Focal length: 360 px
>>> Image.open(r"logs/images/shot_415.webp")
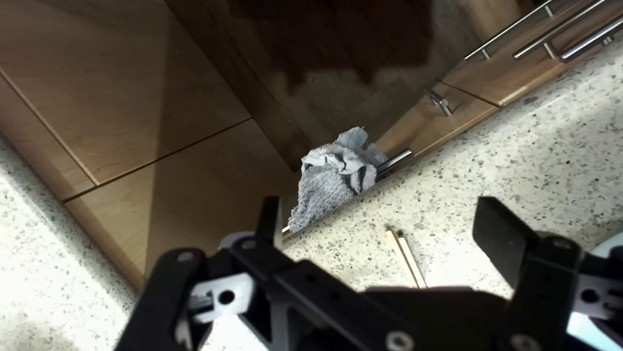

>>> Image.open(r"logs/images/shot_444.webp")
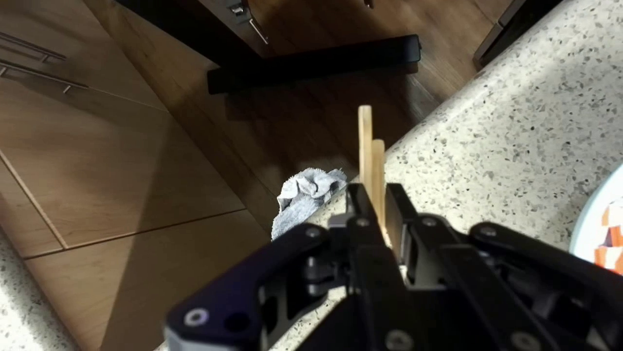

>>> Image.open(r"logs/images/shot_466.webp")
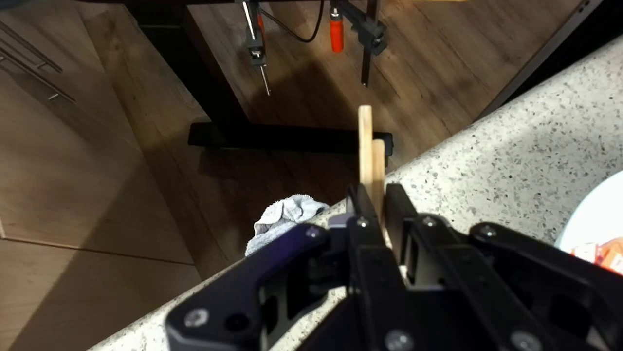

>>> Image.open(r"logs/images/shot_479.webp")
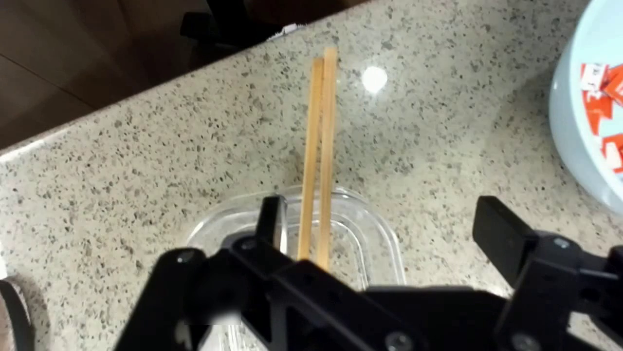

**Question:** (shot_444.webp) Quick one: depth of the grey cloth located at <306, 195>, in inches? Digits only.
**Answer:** 16.0

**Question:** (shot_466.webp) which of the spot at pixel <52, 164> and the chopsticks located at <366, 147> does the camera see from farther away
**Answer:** spot at pixel <52, 164>

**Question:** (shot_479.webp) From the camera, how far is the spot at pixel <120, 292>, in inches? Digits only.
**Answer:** 10.0

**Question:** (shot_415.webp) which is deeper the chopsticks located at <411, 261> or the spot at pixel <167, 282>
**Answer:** chopsticks located at <411, 261>

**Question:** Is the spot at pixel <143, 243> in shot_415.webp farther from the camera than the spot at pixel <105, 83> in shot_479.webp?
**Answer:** No

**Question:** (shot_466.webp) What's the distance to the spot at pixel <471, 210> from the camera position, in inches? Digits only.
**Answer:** 11.9

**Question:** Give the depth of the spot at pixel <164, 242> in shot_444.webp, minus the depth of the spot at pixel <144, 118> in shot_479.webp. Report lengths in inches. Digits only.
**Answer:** 15.5

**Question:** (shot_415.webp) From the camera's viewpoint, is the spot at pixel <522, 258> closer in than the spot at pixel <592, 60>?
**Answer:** Yes

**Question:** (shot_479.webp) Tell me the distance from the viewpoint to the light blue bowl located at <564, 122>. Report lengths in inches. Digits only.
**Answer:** 8.7

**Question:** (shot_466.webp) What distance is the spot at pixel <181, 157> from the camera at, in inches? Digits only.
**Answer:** 49.1

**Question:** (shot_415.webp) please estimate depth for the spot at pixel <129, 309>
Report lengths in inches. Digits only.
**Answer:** 16.8

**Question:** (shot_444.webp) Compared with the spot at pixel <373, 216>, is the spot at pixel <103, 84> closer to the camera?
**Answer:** No

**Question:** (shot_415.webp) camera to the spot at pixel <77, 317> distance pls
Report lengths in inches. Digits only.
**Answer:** 17.3

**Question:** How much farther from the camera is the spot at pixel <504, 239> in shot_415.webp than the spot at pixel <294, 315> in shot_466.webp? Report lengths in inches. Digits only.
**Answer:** 0.8

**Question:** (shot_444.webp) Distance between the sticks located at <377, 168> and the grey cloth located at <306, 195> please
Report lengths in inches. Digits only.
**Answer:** 9.5

